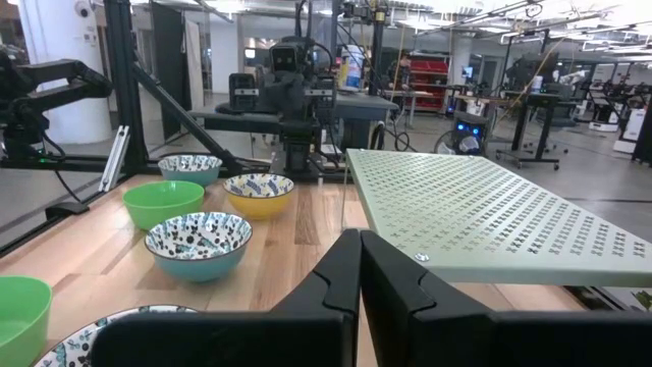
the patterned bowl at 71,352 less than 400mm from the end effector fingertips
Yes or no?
yes
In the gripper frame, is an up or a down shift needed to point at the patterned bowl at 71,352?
down
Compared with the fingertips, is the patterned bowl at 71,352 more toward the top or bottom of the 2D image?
bottom
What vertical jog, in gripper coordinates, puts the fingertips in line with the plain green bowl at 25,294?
down by 146mm
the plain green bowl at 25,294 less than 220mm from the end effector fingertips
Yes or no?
no
